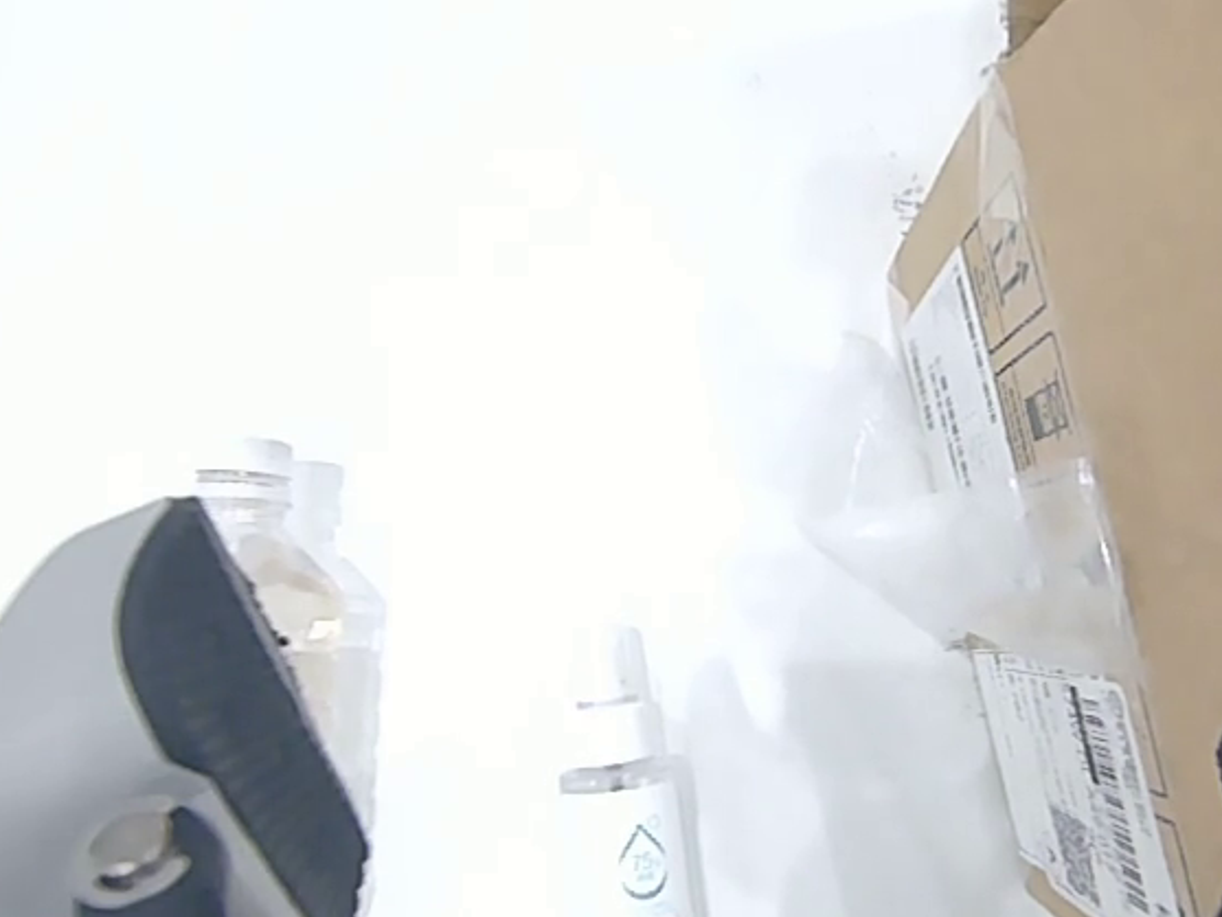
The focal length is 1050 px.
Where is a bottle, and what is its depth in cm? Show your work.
Position in the image: (628, 872)
Edges: (560, 856), (695, 838)
Span in the image = √((695 − 560)² + (856 − 838)²) = 136 px
Actual span ≈ 4.4 cm
Distance from the camera = focal length × actual span ÷ span in the image = 1050 × 4.4 ÷ 136 = 34.0 cm
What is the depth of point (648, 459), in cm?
38.4
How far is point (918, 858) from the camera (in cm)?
38.2
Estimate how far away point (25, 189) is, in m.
0.373
